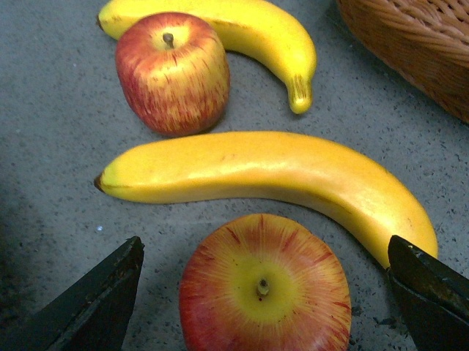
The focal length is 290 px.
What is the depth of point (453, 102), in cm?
20.2
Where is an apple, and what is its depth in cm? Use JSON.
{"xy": [264, 287], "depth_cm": 9.9}
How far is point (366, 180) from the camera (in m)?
0.15
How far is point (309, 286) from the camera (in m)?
0.10
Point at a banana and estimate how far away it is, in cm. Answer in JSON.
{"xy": [311, 172], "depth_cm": 15.2}
